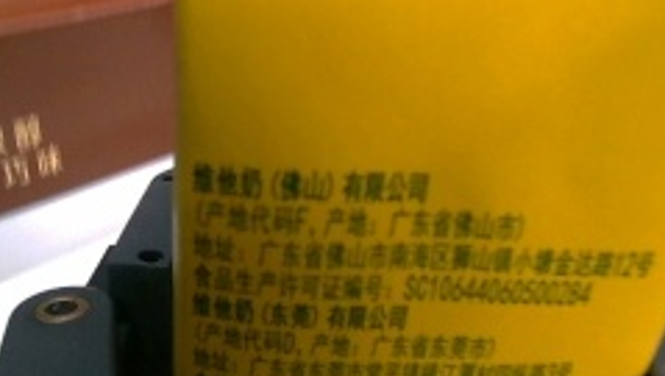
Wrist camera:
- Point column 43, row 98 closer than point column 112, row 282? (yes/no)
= no
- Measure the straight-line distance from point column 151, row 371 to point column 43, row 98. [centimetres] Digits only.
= 9.0
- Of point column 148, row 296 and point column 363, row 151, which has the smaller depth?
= point column 363, row 151
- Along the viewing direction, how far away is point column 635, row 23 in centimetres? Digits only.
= 4.5
